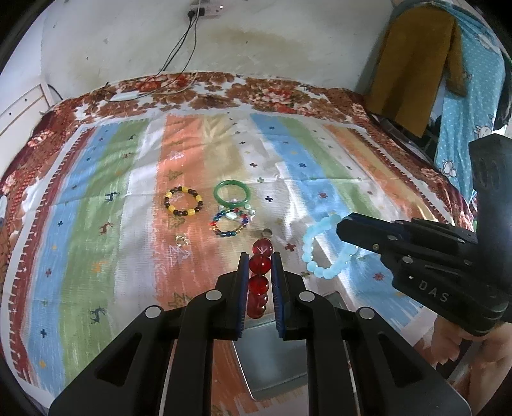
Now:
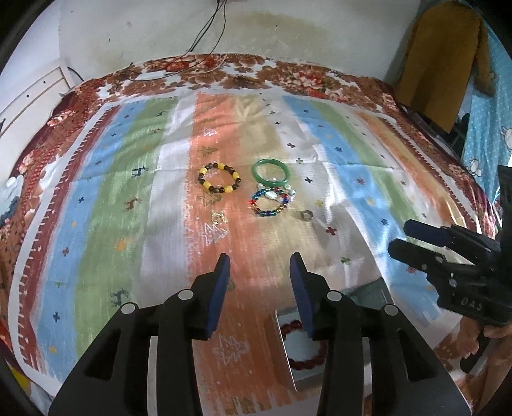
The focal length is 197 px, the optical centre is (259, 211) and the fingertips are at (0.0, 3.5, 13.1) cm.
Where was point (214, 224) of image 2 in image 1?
[178, 246]
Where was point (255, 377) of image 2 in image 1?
[221, 386]
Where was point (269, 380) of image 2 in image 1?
[235, 389]
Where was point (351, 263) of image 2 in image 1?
[310, 277]
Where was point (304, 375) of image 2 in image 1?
[267, 385]
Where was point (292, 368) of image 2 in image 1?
[248, 381]
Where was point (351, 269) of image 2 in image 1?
[311, 283]
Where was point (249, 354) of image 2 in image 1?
[214, 365]
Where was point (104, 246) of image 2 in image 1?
[82, 268]
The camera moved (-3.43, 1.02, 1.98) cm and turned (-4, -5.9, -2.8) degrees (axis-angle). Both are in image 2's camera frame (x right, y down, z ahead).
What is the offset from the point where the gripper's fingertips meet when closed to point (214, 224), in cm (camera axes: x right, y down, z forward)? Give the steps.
In image 1: (178, 246)
Lens distortion: too large to triangulate
Estimated depth ≈ 29.3 cm
Right of the camera ≈ -6.9 cm
Down from the camera ≈ 2.0 cm
From the fingertips = (right, down, depth) − fingertips = (-6.9, 2.0, 29.3) − (0.0, 3.5, 13.1) = (-6.9, -1.5, 16.2) cm
Between the fingers? no
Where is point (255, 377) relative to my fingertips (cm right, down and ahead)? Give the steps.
In image 1: (221, 386)
Lens distortion: too large to triangulate
Estimated depth ≈ 16.7 cm
Right of the camera ≈ -0.4 cm
Down from the camera ≈ 19.1 cm
From the fingertips = (right, down, depth) − fingertips = (-0.4, 19.1, 16.7) − (0.0, 3.5, 13.1) = (-0.4, 15.6, 3.6) cm
Between the fingers? no
